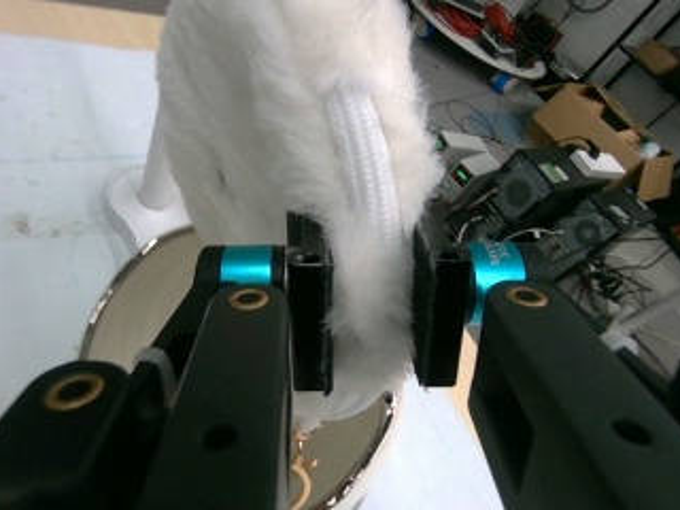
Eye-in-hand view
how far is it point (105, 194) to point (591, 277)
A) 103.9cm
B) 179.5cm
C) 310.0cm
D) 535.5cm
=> B
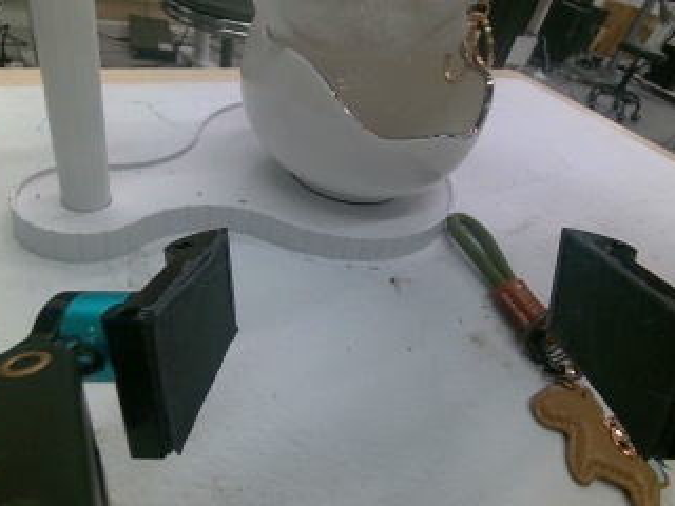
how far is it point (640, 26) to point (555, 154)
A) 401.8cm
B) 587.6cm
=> A
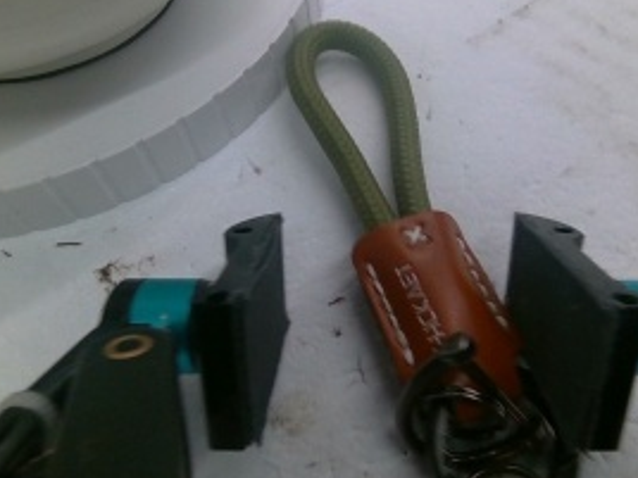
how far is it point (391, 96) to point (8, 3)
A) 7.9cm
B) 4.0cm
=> A
